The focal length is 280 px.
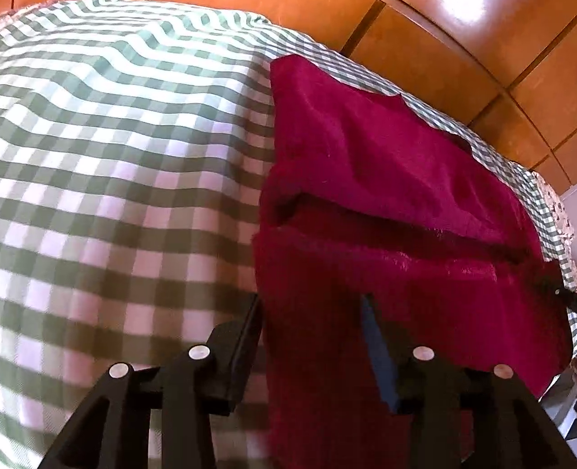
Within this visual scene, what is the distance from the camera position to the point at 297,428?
0.098 meters

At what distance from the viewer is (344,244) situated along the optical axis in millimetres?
152

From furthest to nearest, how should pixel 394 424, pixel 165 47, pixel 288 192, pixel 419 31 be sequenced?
1. pixel 419 31
2. pixel 165 47
3. pixel 288 192
4. pixel 394 424

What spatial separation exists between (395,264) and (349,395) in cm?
8.2

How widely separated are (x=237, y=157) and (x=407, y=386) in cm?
16.7

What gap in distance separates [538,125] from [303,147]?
865 mm

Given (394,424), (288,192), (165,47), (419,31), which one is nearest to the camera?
(394,424)

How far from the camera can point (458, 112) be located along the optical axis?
0.556 m

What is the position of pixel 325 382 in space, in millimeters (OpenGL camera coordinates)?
(15, -65, -109)

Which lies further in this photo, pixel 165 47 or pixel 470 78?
pixel 470 78

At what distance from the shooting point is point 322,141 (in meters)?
0.184

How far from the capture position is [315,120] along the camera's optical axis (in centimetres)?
19.1

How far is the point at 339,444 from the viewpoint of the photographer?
9.5 cm

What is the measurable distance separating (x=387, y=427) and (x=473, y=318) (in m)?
0.108

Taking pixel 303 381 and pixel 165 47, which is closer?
pixel 303 381

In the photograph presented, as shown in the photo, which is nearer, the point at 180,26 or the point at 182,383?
the point at 182,383

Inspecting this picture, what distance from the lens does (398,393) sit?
0.064 m

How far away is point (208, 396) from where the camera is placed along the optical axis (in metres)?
0.065

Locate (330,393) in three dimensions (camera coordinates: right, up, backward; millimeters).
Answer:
(17, -69, -107)

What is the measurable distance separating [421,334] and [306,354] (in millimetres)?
72

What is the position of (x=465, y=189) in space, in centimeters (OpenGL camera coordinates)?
(18.7, 4.9, -25.2)

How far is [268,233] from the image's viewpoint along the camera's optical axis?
0.460ft

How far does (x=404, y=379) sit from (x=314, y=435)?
0.184ft
